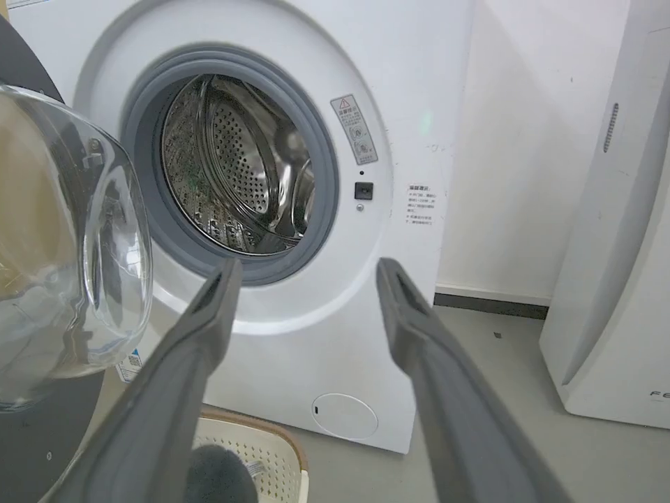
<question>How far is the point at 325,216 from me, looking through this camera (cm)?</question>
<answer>Estimated at 45.6 cm.</answer>
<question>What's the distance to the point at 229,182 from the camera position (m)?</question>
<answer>Roughly 0.880 m from the viewpoint.</answer>
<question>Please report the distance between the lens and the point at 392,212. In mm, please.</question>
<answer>415 mm, roughly.</answer>
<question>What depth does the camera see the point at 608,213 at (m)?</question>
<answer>Estimated at 0.594 m.</answer>
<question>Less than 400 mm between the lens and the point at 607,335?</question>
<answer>no</answer>
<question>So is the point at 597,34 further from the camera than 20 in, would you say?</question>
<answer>yes</answer>
